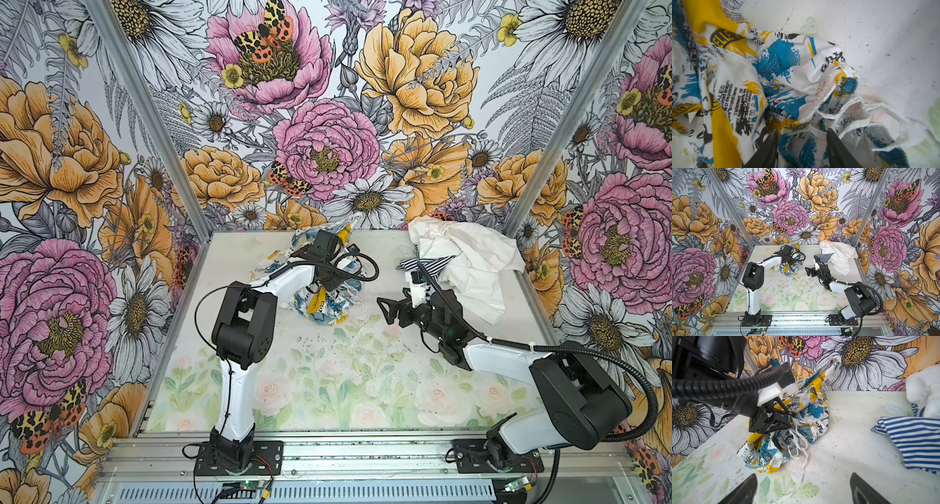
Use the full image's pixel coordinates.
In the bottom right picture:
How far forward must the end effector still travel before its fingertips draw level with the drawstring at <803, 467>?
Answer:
roughly 0.112 metres
